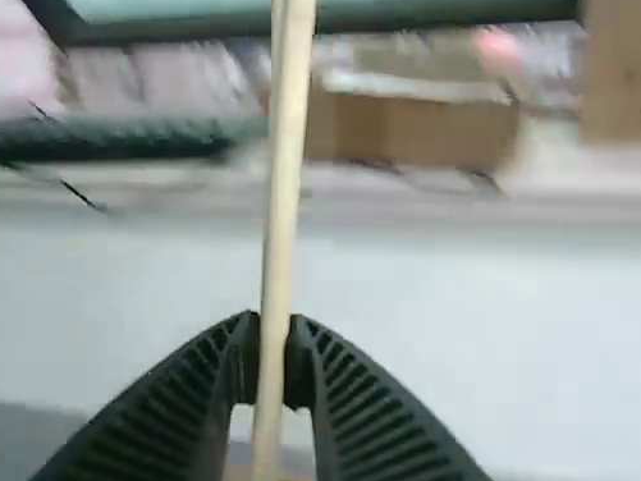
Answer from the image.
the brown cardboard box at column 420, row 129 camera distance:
38.7 cm
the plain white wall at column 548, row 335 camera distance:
44.0 cm
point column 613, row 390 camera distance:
44.4 cm
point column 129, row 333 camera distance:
54.7 cm
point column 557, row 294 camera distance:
42.7 cm
